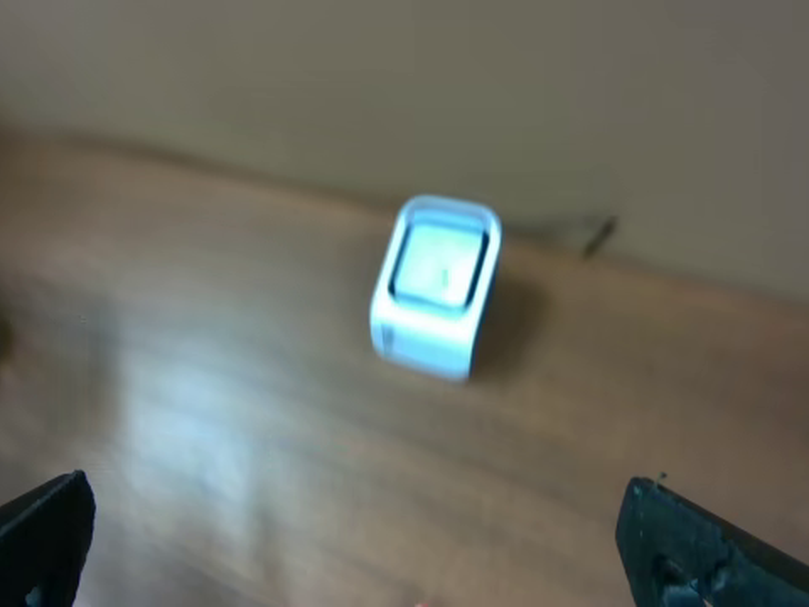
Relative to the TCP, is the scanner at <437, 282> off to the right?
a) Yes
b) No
a
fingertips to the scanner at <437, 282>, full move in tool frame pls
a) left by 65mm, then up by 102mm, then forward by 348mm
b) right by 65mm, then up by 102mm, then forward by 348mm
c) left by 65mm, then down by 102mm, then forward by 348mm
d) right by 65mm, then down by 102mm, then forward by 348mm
d
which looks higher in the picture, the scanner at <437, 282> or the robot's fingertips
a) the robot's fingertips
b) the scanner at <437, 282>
b
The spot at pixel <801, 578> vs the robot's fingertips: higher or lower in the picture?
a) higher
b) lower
b
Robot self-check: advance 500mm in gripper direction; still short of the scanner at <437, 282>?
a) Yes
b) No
b
